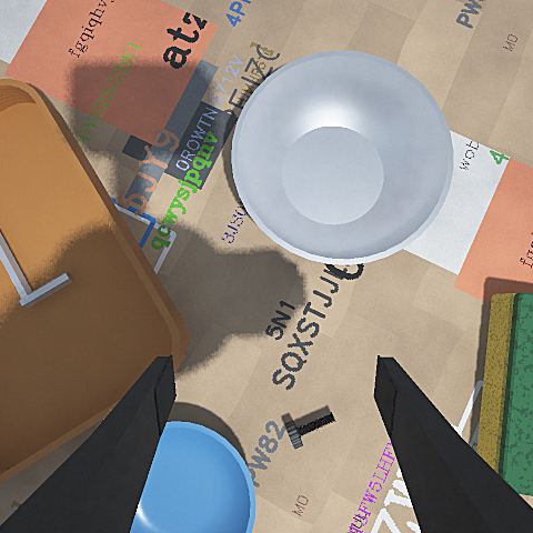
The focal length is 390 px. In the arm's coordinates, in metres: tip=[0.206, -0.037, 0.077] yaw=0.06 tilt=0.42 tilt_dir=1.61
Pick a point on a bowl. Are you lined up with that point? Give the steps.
Bowl: at (195, 485)
Going straight down, the gripper lands at: (273, 344)
Gap right in the image ≈ -0.044 m
Gap up in the image ≈ -0.079 m
Image right, in the arm's axes = (cos(yaw), sin(yaw)) = (cos(0.06), sin(0.06)) = (0.998, 0.060)
Image up, in the arm's axes = (-sin(yaw), cos(yaw)) = (-0.060, 0.998)
Move = gap right × image right + gap up × image up = -0.044 × (0.998, 0.060) + (-0.079) × (-0.060, 0.998) = (-0.039, -0.081) m
New position = tip + move = (0.206, -0.037) + (-0.039, -0.081) = (0.167, -0.118) m
Length of the move = √((-0.039)² + (-0.081)²) = 0.090 m
Lined up (within 0.02 m)? 0.090 ≥ 0.02, so no
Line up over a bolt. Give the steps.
Bolt: at (305, 429)
Going straight down, the gripper lands at: (273, 344)
Gap right in the image ≈ 0.017 m
Gap up in the image ≈ -0.046 m
Image right, in the arm's axes = (cos(yaw), sin(yaw)) = (cos(0.06), sin(0.06)) = (0.998, 0.060)
Image up, in the arm's axes = (-sin(yaw), cos(yaw)) = (-0.060, 0.998)
Move = gap right × image right + gap up × image up = 0.017 × (0.998, 0.060) + (-0.046) × (-0.060, 0.998) = (0.020, -0.045) m
New position = tip + move = (0.206, -0.037) + (0.020, -0.045) = (0.226, -0.082) m
Length of the move = √(0.020² + (-0.045)²) = 0.049 m
Already lined up (within 0.02 m)? 0.049 ≥ 0.02, so no
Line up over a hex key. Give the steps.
Hex key: at (9, 259)
Going straight down, the gripper lands at: (273, 344)
Gap right in the image ≈ -0.154 m
Gap up in the image ≈ 0.049 m
Image right, in the arm's axes = (cos(yaw), sin(yaw)) = (cos(0.06), sin(0.06)) = (0.998, 0.060)
Image up, in the arm's axes = (-sin(yaw), cos(yaw)) = (-0.060, 0.998)
Move = gap right × image right + gap up × image up = -0.154 × (0.998, 0.060) + 0.049 × (-0.060, 0.998) = (-0.157, 0.040) m
New position = tip + move = (0.206, -0.037) + (-0.157, 0.040) = (0.049, 0.003) m
Length of the move = √((-0.157)² + 0.040²) = 0.162 m
Already lined up (within 0.02 m)? 0.162 ≥ 0.02, so no
